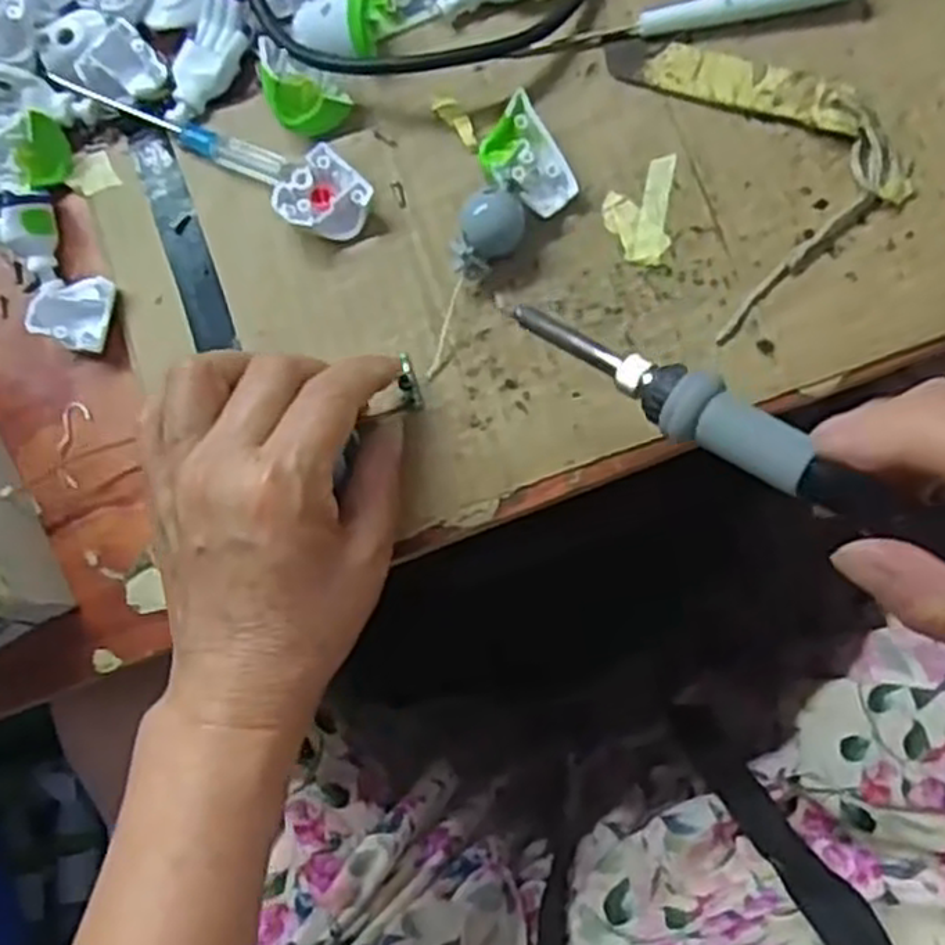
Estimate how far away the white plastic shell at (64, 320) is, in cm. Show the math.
Edge pixels: (25, 316), (113, 316)
Actual size across the view: about 3.5 cm
Size in pixels = 113 - 25 = 88 px
Focal length: about 970 px
Depth = focal length * actual size / size in pixels = 970 * 3.5 / 88 = 38.6 cm
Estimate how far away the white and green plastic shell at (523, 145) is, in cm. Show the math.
Edge pixels: (510, 97), (572, 201)
Actual size across the view: about 4.6 cm
Size in pixels = sqrt((572 - 510)^2 + (201 - 97)^2) = 121 px
Depth = focal length * actual size / size in pixels = 970 * 4.6 / 121 = 36.9 cm
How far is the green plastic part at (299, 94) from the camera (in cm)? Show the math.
Edge pixels: (257, 49), (353, 110)
Actual size across the view: about 4.5 cm
Size in pixels = sqrt((353 - 257)^2 + (110 - 49)^2) = 114 px
Depth = focal length * actual size / size in pixels = 970 * 4.5 / 114 = 38.3 cm
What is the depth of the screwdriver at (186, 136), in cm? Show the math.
Edge pixels: (47, 79), (291, 165)
Actual size across the view: about 10.4 cm
Size in pixels = sqrt((291 - 47)^2 + (165 - 79)^2) = 259 px
Depth = focal length * actual size / size in pixels = 970 * 10.4 / 259 = 38.9 cm
